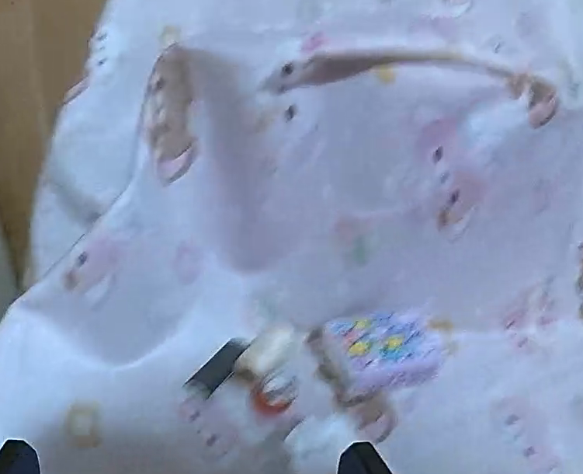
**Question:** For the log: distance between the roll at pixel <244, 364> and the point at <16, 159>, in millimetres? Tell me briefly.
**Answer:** Estimated: 614 mm.

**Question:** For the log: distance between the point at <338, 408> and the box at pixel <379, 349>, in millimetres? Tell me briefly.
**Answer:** Estimated: 46 mm.

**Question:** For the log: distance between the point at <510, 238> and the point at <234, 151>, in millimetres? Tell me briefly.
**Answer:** Estimated: 206 mm.

